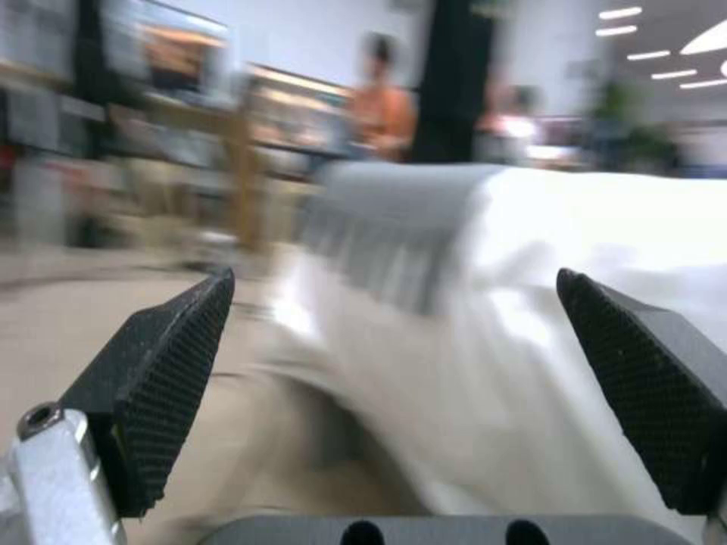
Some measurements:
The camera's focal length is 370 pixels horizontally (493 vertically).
Please compute the straight-line distance between pixel (681,193) and pixel (672,201). (in millimetres)
Answer:
9
What is the distance between the camera and pixel (672,201)? (in millimetres)
Answer:
309
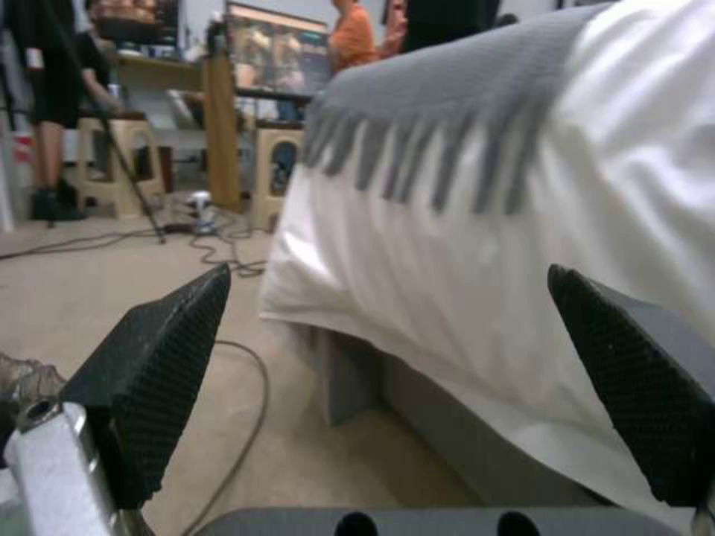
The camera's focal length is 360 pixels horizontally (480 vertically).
Please compute the straight-line distance between pixel (472,342) and pixel (538,309). (in millimetres)
Answer:
87
What is the distance between the camera and pixel (371,108)? (in millimetres)
Answer:
542
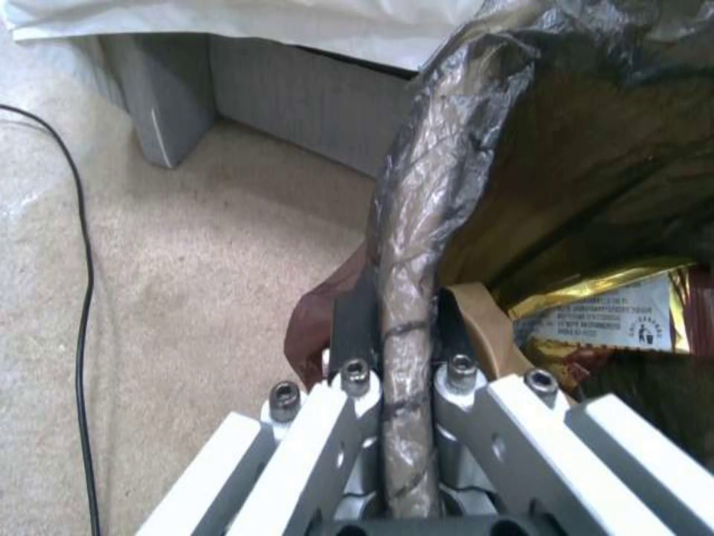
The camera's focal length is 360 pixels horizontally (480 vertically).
Please compute the straight-line distance between pixel (168,139) and pixel (91,273). (in millimetres)
Answer:
232
What is the distance between the camera and pixel (214,412)? (in millimetres)
Answer:
431
